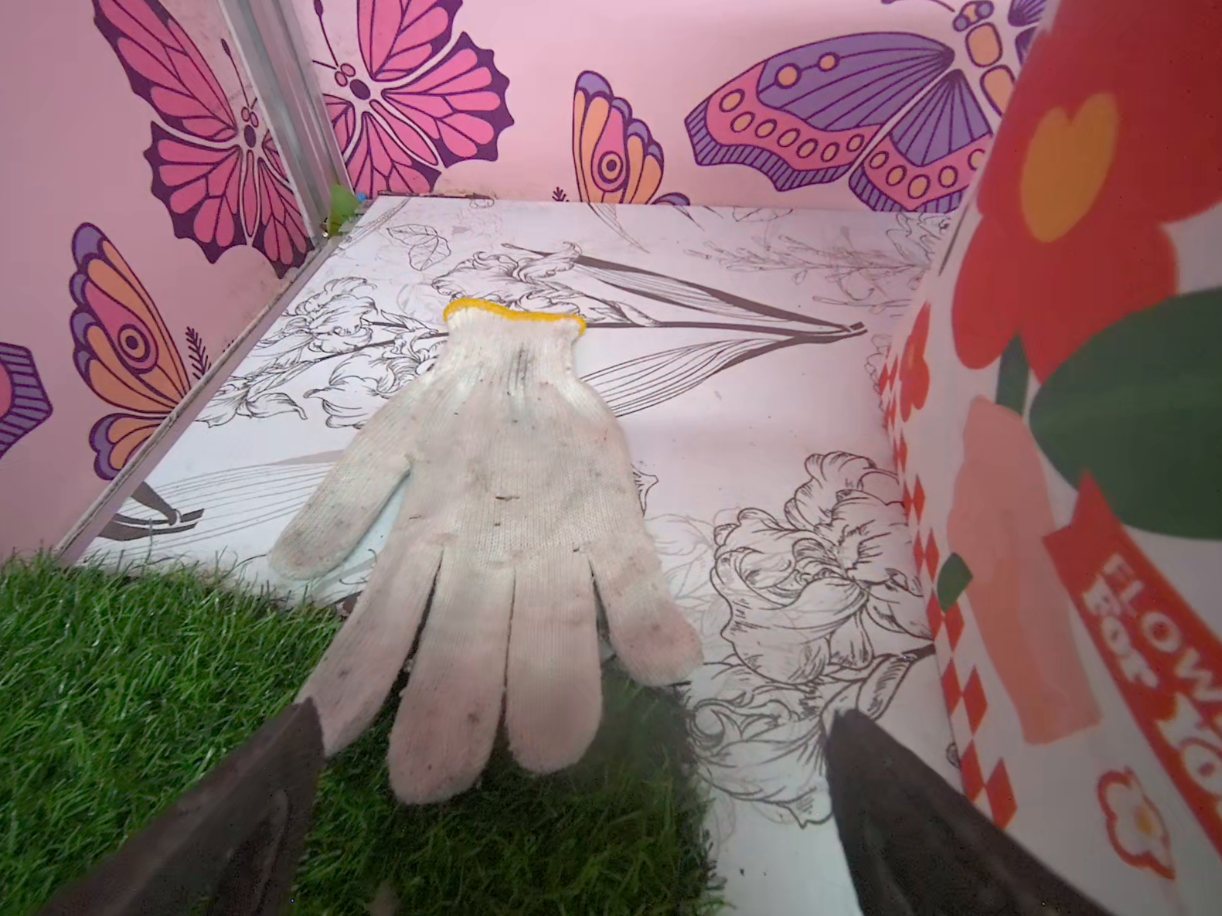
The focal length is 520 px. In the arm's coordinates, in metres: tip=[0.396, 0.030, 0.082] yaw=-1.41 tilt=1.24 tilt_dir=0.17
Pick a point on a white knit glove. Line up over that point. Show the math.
White knit glove: pixel (518, 525)
Where the gripper would land: (574, 821)
Gap right in the image ≈ -0.020 m
Gap up in the image ≈ 0.092 m
Image right, in the arm's axes = (cos(yaw), sin(yaw)) = (cos(-1.41), sin(-1.41)) = (0.160, -0.987)
Image up, in the arm's axes = (-sin(yaw), cos(yaw)) = (0.987, 0.160)
Move = gap right * image right + gap up * image up = -0.020 * (0.160, -0.987) + 0.092 * (0.987, 0.160) = (0.088, 0.034) m
New position = tip + move = (0.396, 0.030) + (0.088, 0.034) = (0.484, 0.064) m
Length of the move = sqrt(0.088^2 + 0.034^2) = 0.094 m
Lined up before moving (within 0.02 m)? 0.094 >= 0.02, so no
